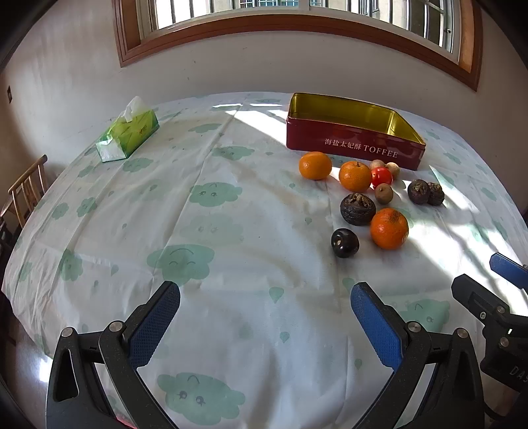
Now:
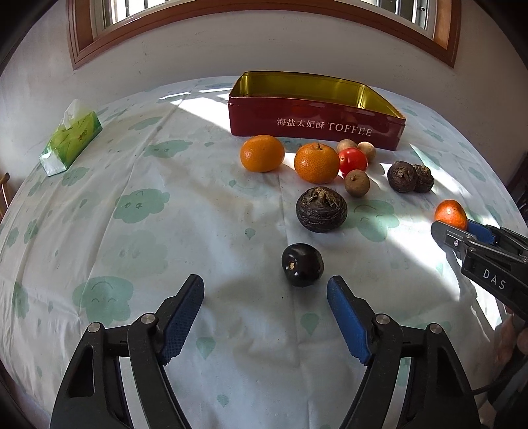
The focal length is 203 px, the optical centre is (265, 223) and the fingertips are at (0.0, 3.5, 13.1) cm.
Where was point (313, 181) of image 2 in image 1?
[352, 190]
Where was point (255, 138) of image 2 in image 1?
[311, 153]
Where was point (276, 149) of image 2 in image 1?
[326, 163]
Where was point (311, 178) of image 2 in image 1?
[351, 187]
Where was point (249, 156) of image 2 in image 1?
[307, 167]
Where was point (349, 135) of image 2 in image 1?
[380, 156]
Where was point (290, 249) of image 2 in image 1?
[337, 231]
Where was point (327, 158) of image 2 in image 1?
[363, 173]
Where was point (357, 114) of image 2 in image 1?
[387, 140]
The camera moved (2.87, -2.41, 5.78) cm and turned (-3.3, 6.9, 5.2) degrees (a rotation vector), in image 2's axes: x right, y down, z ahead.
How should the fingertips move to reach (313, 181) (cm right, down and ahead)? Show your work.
Same point in image 1: (352, 190)
Lens distortion: small
With the camera's turn undone = (352, 190) rotated by (3.3, -6.9, -5.2) degrees = (322, 173)
Parallax in x = 322 − 313 = 9 px, too small to triangulate
Depth ≈ 17.4 cm
Right of the camera ≈ 4.3 cm
Down from the camera ≈ -3.7 cm
From the fingertips = (right, down, depth) − fingertips = (4.3, -3.7, 17.4) − (0.0, 3.5, 13.1) = (4.3, -7.2, 4.3) cm
Between the fingers? no
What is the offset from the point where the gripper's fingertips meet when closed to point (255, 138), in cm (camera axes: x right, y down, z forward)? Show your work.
Same point in image 1: (311, 153)
Lens distortion: too large to triangulate
Depth ≈ 17.4 cm
Right of the camera ≈ -0.9 cm
Down from the camera ≈ -7.8 cm
From the fingertips = (right, down, depth) − fingertips = (-0.9, -7.8, 17.4) − (0.0, 3.5, 13.1) = (-0.9, -11.3, 4.3) cm
Between the fingers? no
